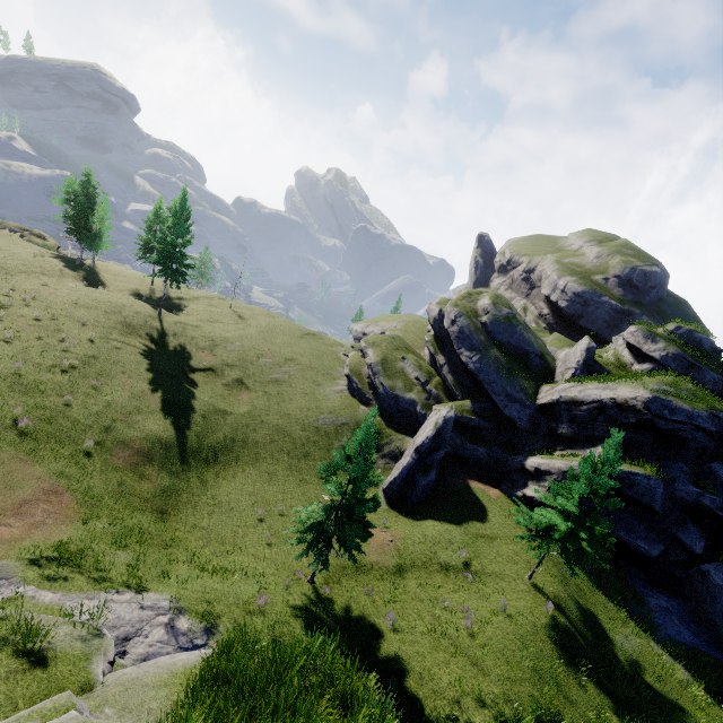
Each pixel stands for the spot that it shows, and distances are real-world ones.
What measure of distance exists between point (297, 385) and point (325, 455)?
1084 cm

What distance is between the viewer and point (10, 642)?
8.05 metres

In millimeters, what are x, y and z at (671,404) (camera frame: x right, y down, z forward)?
(18805, 2637, 21922)

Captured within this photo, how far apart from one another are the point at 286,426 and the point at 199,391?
29.9 ft

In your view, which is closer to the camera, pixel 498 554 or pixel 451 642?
pixel 451 642

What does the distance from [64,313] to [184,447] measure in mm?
19765

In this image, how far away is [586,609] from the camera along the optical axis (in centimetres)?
2130

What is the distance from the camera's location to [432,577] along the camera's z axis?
892 inches

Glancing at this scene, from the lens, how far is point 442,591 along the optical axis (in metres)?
21.5

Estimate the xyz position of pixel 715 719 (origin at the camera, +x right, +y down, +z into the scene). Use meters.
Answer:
(17.11, 17.28, 17.47)

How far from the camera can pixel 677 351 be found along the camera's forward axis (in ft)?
98.7

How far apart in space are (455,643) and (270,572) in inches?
404

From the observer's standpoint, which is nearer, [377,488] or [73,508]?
[73,508]

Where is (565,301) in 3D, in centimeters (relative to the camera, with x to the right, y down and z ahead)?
(2857, -847, 5066)

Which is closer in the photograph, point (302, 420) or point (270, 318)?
point (302, 420)

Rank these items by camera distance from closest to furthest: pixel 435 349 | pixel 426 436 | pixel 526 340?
pixel 426 436, pixel 526 340, pixel 435 349

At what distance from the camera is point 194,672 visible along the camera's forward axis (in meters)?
7.60

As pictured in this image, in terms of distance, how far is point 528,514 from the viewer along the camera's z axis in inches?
819

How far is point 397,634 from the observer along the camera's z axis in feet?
60.2

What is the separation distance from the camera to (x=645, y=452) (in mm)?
23281

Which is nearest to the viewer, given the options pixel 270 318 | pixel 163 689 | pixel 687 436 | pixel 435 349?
pixel 163 689

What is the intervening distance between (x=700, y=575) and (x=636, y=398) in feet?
43.0

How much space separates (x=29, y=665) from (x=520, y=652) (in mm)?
19188
